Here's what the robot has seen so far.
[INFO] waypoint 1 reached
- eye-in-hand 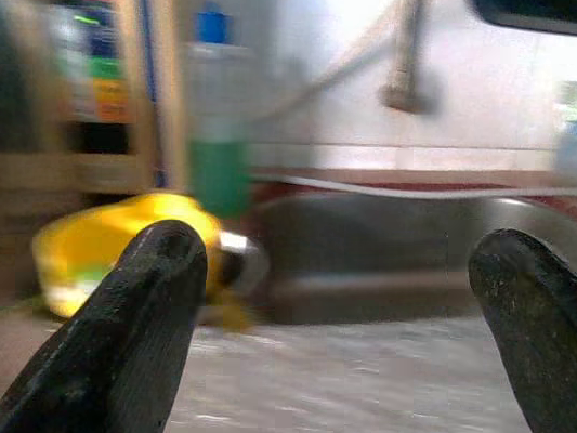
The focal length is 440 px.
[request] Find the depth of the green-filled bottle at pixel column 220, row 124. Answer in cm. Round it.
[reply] 43 centimeters
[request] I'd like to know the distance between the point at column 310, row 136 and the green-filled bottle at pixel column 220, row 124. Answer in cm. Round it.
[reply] 23 centimeters
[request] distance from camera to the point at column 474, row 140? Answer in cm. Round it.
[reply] 66 centimeters
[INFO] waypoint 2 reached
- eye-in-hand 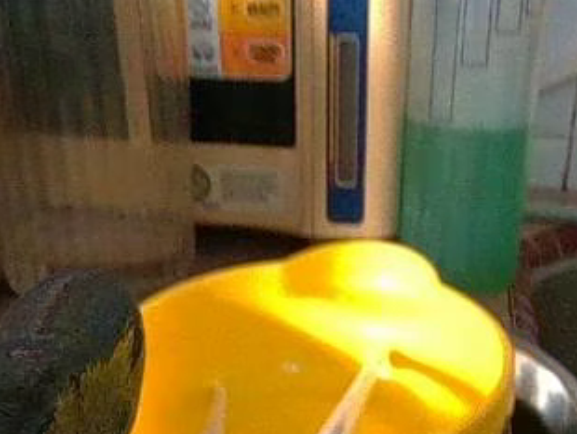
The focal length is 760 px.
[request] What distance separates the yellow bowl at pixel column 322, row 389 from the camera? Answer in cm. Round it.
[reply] 24 centimeters
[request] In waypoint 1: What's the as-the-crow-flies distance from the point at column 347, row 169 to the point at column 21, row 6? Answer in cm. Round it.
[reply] 43 centimeters
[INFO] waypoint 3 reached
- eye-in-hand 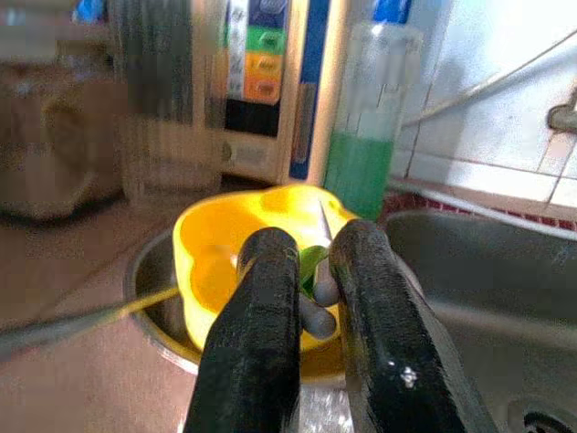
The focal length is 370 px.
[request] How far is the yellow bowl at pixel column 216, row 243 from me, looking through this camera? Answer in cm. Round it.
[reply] 21 centimeters
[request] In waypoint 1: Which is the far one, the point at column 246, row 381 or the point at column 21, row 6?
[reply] the point at column 21, row 6
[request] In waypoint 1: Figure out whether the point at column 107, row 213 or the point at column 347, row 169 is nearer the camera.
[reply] the point at column 107, row 213
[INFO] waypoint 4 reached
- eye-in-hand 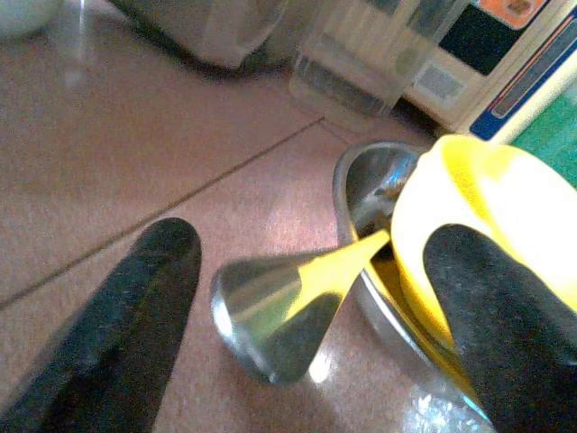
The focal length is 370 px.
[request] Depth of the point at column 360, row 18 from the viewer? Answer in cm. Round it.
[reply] 23 centimeters
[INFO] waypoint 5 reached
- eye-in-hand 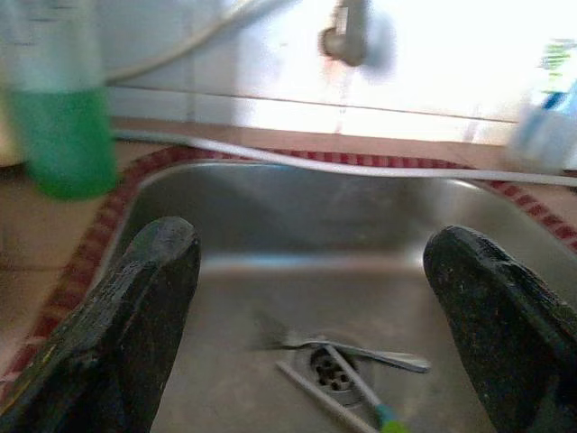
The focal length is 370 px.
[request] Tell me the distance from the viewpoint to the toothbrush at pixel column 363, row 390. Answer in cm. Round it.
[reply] 35 centimeters
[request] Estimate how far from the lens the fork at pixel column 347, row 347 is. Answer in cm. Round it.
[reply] 39 centimeters
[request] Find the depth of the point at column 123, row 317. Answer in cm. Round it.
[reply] 6 centimeters
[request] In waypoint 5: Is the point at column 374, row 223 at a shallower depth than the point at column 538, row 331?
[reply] no
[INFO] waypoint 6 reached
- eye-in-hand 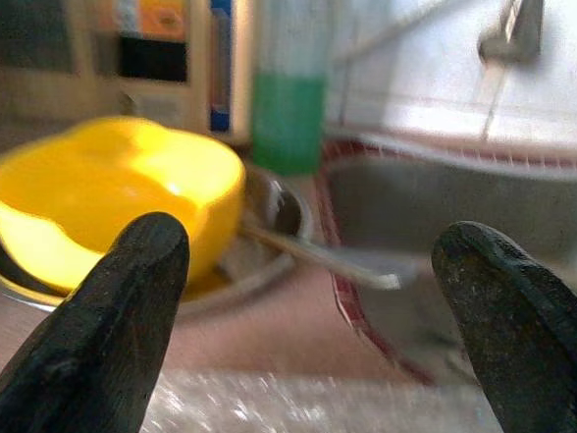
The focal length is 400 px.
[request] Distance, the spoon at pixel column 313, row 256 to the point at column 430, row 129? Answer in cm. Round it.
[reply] 39 centimeters
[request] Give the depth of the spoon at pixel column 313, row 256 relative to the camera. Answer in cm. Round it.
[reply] 18 centimeters
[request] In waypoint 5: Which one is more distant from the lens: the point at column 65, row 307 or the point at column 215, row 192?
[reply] the point at column 215, row 192
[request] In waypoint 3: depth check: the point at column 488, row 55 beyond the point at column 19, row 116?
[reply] yes
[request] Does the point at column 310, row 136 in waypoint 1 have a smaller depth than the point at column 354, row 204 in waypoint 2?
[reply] no
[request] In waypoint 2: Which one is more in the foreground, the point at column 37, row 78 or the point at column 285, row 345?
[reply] the point at column 285, row 345
